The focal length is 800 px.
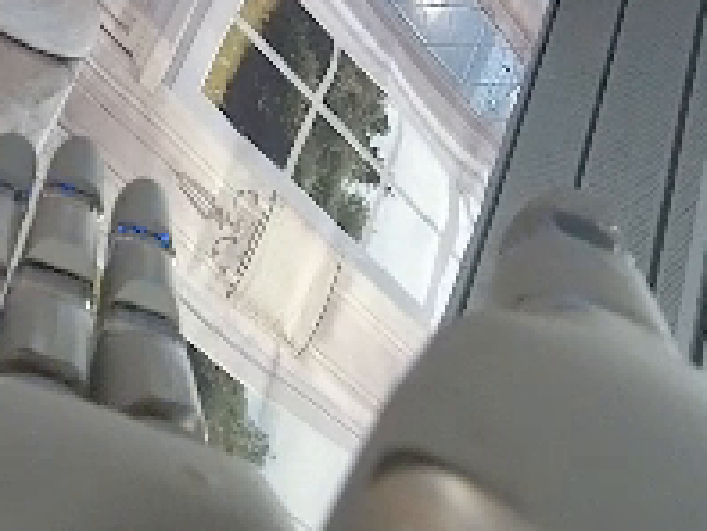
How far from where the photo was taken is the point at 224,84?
760 mm

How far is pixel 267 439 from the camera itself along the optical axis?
0.773m

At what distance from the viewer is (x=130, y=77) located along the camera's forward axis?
2.221 feet

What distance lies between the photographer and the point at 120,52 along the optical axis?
67.0 cm

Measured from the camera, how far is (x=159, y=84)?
0.701 metres

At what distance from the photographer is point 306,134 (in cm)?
84.1

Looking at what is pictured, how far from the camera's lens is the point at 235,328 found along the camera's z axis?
2.501 feet

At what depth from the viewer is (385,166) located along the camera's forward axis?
0.932 m
